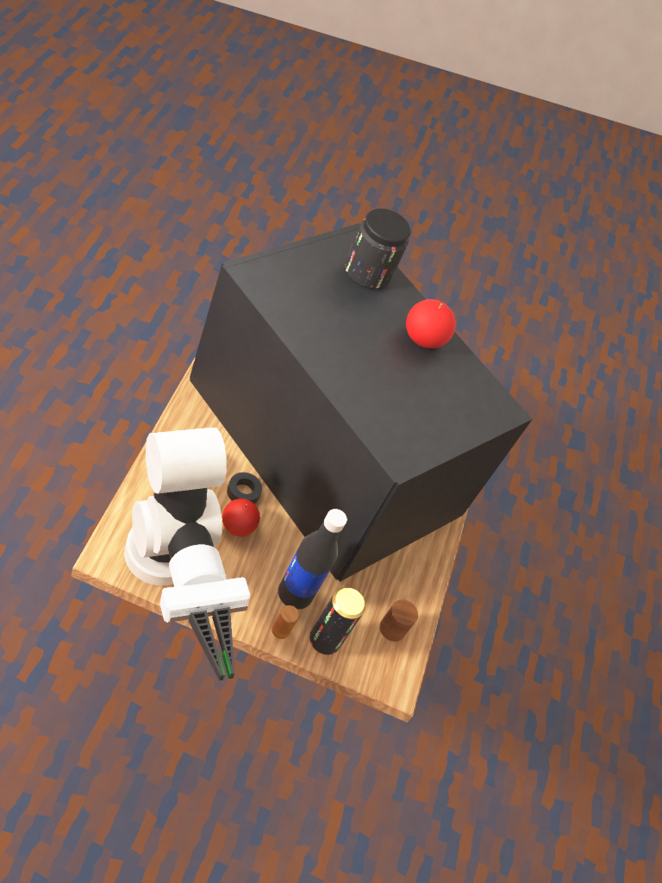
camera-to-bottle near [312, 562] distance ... 1.53 m.
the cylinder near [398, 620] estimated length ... 0.07 m.
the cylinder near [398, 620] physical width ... 0.04 m.
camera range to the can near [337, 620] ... 1.51 m.
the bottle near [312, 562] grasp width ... 0.06 m.
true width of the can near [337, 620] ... 0.05 m.
